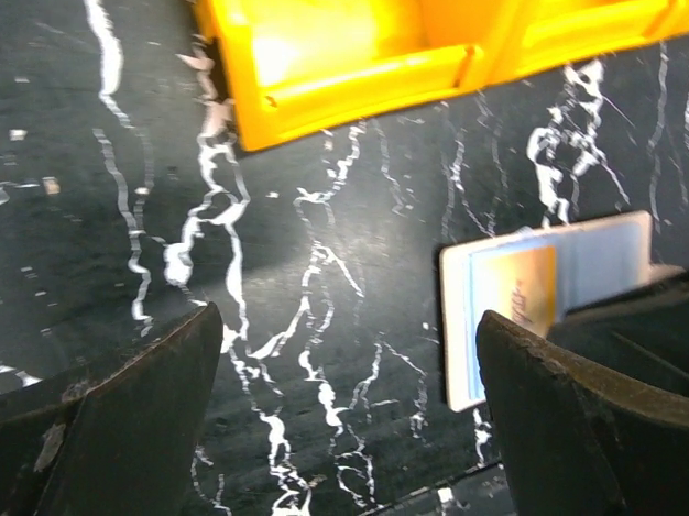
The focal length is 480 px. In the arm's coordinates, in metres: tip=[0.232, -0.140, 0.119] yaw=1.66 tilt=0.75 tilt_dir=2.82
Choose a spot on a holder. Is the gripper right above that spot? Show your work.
Holder: pixel (599, 253)
Going straight down, the gripper lands at: (277, 251)
Offset right in the picture ≈ 0.207 m
Offset up in the picture ≈ -0.011 m
Picture right, in the arm's axes = (cos(yaw), sin(yaw)) = (cos(1.66), sin(1.66)) = (-0.089, 0.996)
Picture up, in the arm's axes = (-sin(yaw), cos(yaw)) = (-0.996, -0.089)
Move = offset right · picture right + offset up · picture up = 0.207 · (-0.089, 0.996) + (-0.011) · (-0.996, -0.089) = (-0.007, 0.207) m
Goal = tip + move = (0.232, -0.140) + (-0.007, 0.207) = (0.225, 0.067) m
Length of the move = √((-0.007)² + 0.207²) = 0.207 m
Lined up (within 0.02 m)? 0.207 ≥ 0.02, so no
